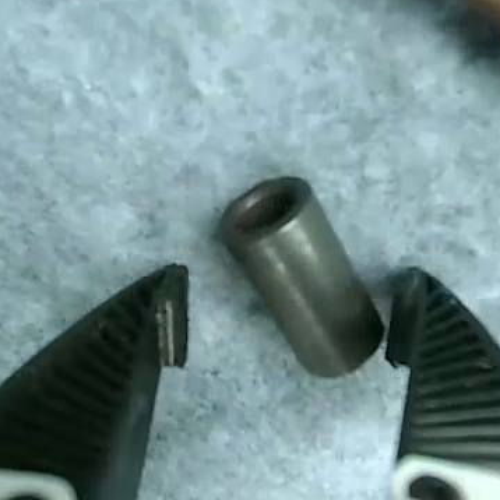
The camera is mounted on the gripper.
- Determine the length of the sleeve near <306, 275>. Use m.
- My estimate is 0.038 m.
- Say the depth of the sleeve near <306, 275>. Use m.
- 0.108 m, roughly.
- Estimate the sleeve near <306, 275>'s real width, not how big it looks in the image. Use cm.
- Close to 1.7 cm.
